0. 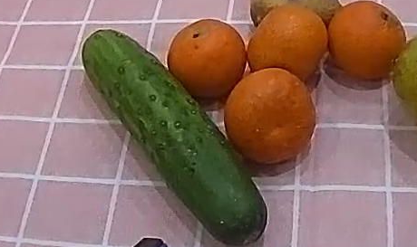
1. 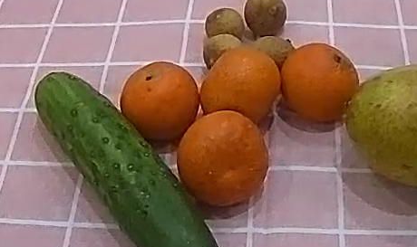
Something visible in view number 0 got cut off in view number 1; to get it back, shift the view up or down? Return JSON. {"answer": "down"}
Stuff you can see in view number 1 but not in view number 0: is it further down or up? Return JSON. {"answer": "up"}
